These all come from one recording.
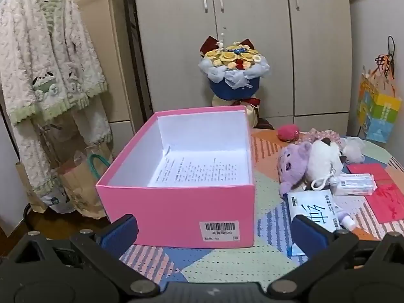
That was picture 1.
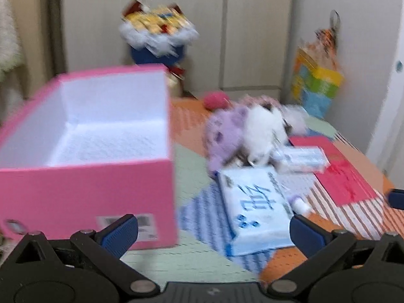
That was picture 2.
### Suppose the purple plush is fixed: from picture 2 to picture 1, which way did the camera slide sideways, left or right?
left

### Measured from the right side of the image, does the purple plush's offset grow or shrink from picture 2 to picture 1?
shrink

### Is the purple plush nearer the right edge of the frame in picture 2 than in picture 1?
no

